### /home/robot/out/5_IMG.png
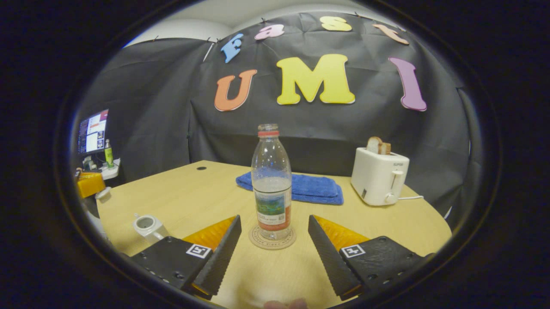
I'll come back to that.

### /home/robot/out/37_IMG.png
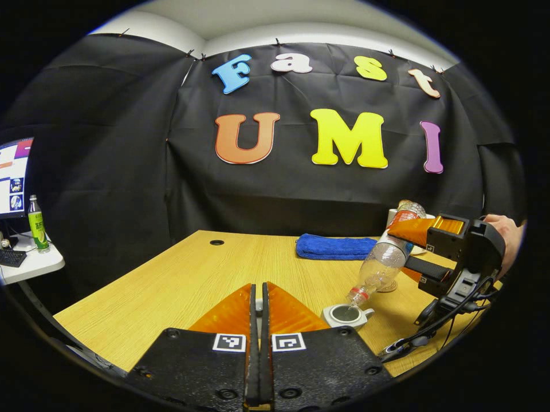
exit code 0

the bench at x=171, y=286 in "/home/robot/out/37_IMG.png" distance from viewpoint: 0.291 m
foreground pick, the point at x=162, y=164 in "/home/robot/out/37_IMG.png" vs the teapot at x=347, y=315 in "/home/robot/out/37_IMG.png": the teapot at x=347, y=315 in "/home/robot/out/37_IMG.png"
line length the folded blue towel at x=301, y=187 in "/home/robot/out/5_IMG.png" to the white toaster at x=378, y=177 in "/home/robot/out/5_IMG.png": 0.221 m
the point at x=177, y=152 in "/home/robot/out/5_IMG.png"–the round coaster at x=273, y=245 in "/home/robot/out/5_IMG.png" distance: 1.047 m
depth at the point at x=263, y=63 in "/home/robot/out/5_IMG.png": 0.613 m
